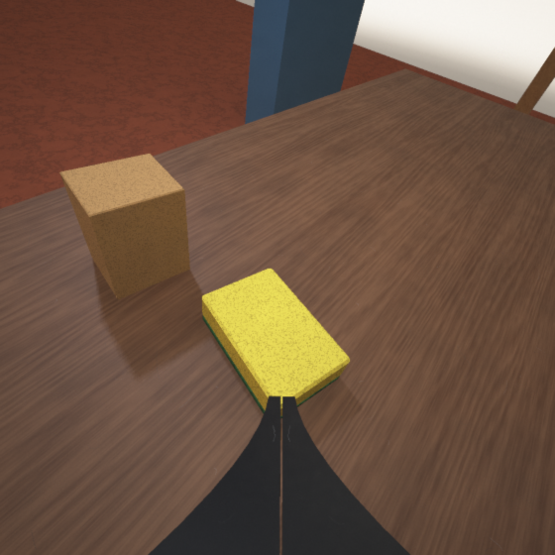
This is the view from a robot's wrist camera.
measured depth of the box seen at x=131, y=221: 22cm.
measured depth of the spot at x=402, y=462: 21cm.
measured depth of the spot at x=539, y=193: 50cm.
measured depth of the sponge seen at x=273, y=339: 22cm.
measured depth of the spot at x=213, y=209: 35cm.
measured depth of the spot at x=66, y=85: 212cm.
